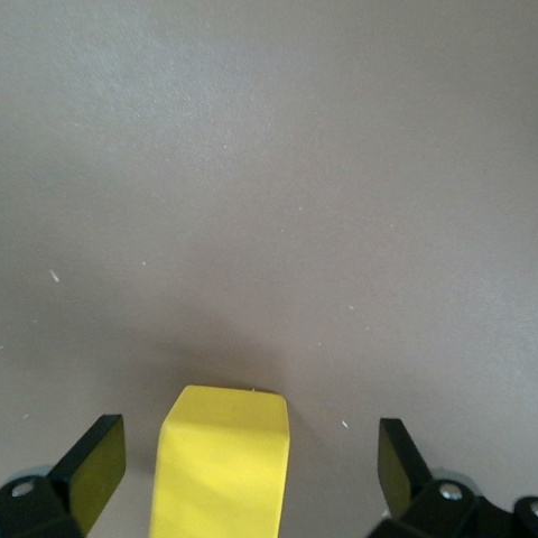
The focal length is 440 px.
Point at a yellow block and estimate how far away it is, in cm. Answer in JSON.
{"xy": [222, 453], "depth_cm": 15.8}
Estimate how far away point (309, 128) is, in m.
0.20
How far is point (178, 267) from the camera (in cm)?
20.6
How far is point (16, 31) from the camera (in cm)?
19.8
